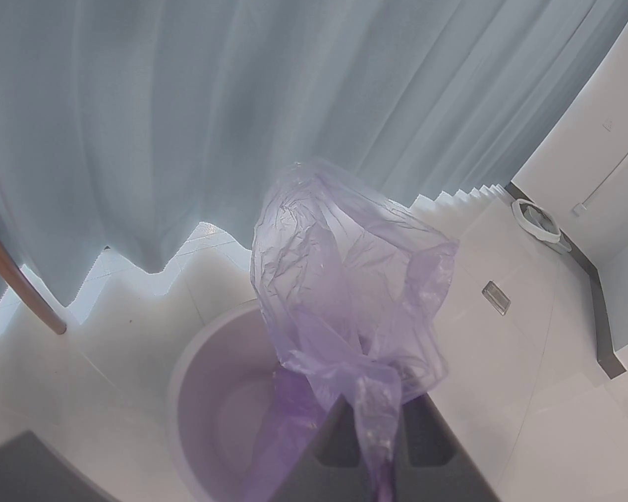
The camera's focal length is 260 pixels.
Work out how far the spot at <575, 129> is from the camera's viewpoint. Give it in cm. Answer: Its depth is about 109.2 centimetres.
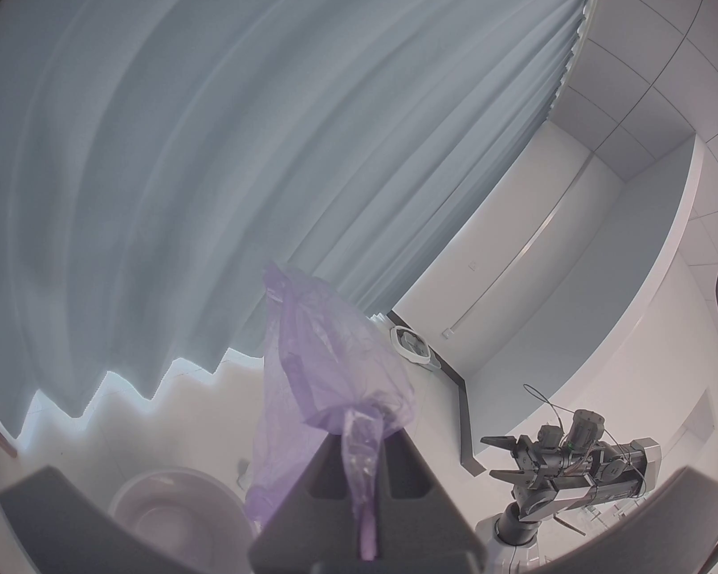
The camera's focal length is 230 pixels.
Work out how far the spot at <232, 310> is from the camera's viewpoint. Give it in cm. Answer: Its depth is about 54.9 centimetres.
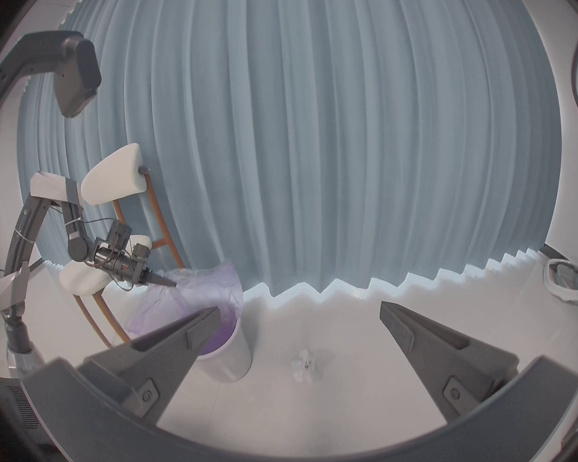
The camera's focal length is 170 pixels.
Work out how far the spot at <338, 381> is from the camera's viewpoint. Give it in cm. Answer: Its depth is about 45.1 centimetres.
